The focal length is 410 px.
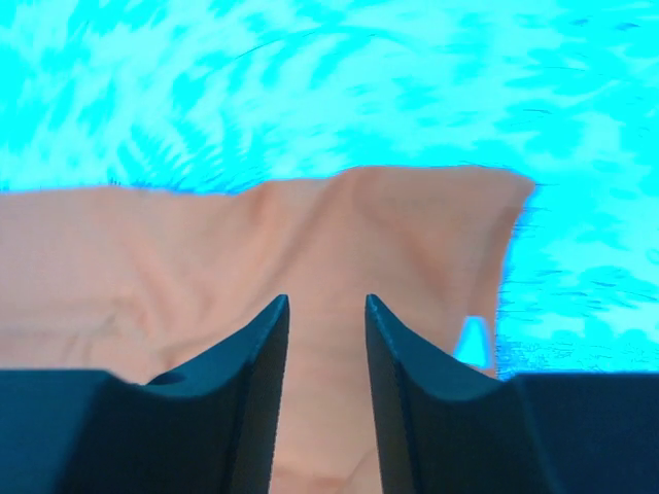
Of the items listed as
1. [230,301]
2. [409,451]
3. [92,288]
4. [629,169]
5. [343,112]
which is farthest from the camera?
[92,288]

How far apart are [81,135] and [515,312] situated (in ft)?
1.025

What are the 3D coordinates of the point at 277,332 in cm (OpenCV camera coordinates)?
(-1.6, 2.4, 12.1)

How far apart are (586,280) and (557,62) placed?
105 mm

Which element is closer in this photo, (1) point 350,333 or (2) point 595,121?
(2) point 595,121

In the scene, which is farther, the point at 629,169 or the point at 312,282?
the point at 312,282

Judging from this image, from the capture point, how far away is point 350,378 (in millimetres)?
244

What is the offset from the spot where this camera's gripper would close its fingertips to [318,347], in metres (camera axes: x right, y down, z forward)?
(-0.005, 0.039, 0.098)

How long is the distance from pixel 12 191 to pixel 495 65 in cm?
36.7

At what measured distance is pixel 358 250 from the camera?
226 mm

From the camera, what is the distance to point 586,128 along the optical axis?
0.612ft

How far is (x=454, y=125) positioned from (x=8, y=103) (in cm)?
33.6

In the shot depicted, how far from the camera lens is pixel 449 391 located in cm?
6.3

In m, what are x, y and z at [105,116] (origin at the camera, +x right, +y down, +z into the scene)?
(-0.158, -0.095, 0.282)

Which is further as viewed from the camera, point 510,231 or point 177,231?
point 177,231

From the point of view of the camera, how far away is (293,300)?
0.808ft

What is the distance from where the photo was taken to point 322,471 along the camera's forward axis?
264 millimetres

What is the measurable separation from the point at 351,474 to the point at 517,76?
25.2cm

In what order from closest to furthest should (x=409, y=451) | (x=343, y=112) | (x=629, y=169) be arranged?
1. (x=409, y=451)
2. (x=629, y=169)
3. (x=343, y=112)

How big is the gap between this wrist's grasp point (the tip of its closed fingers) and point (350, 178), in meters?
0.091

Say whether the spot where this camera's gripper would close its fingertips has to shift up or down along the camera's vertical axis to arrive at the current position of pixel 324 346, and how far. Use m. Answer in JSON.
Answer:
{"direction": "down", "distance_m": 0.038}

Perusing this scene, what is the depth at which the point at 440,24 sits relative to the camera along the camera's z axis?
0.200 meters

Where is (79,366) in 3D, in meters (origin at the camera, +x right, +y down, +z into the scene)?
(-0.208, 0.096, 0.333)

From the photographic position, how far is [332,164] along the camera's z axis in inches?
9.11

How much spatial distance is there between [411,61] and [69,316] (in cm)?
31.8

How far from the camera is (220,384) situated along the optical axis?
6.9 cm

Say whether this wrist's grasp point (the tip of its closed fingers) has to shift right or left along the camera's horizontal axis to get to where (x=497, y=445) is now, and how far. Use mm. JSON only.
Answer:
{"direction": "right", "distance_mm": 19}
